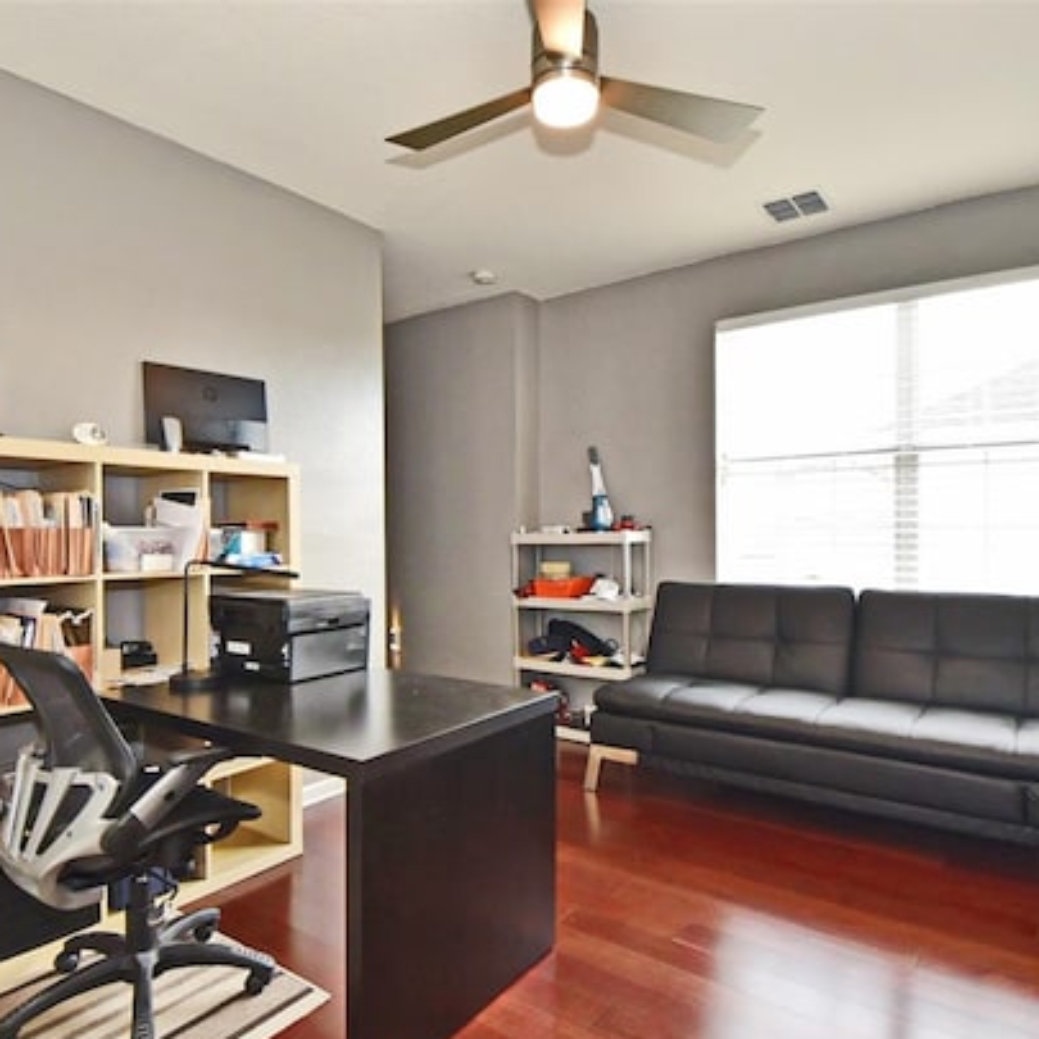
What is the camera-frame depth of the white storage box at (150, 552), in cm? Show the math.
Opposite edges: (104, 549), (197, 551)
Actual size across the view ~ 30.3 cm
Size in pixels = sqrt((197 - 104)**2 + (551 - 549)**2) = 93 px
Focal length ~ 760 px
Depth = focal length * actual size / size in pixels = 760 * 30.3 / 93 = 247.6 cm
